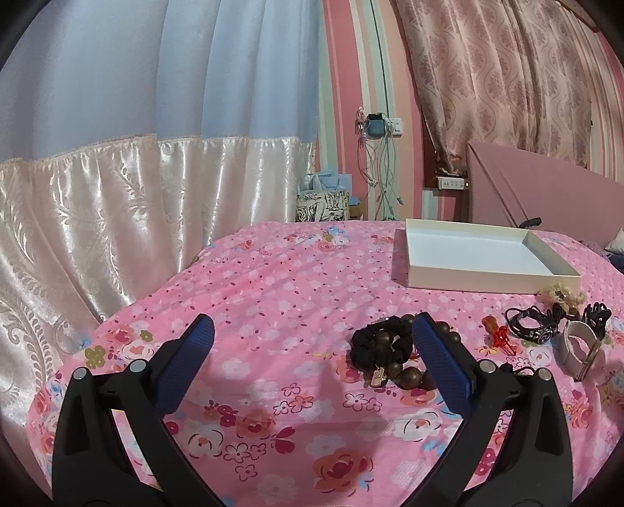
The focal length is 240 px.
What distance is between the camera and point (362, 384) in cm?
17.3

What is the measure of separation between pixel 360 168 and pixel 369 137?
16.6 centimetres

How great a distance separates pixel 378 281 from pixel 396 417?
0.696ft

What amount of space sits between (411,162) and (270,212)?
2.607 feet

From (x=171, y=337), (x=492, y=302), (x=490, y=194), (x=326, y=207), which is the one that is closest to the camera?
(x=171, y=337)

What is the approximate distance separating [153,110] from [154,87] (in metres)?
0.037

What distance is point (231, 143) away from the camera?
49.3cm

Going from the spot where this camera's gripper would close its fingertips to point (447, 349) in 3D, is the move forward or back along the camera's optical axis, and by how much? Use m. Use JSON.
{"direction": "back", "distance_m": 0.059}

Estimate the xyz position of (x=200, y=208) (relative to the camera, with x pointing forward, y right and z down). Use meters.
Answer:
(0.442, -0.222, -0.080)

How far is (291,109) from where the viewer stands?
633 mm

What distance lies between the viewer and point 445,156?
99.9 centimetres

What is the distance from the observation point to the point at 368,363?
0.588 ft

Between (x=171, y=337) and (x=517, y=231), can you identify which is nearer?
(x=171, y=337)

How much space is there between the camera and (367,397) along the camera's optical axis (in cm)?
16.0

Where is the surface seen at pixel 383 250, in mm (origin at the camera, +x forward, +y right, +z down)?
(430, 132, 2)

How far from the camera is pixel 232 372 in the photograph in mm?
189

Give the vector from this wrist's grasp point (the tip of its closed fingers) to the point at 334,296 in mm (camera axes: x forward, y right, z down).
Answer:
(174, 30, 26)

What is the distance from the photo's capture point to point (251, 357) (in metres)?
0.208

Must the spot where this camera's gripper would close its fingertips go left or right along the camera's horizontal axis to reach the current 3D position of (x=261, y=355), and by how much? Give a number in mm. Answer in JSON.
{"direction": "left", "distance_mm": 47}

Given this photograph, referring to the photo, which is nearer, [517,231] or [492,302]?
[492,302]

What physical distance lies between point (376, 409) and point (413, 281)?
195mm

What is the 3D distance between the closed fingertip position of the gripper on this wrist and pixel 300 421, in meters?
0.093

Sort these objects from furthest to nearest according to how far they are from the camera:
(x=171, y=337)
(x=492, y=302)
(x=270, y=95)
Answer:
(x=270, y=95)
(x=492, y=302)
(x=171, y=337)

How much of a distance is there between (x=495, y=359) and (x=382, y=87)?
1221mm

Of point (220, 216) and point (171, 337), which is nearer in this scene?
point (171, 337)

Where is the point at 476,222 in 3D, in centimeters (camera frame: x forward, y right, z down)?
(95.6, 79.1, -12.5)

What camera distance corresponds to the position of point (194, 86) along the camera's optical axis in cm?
32.1
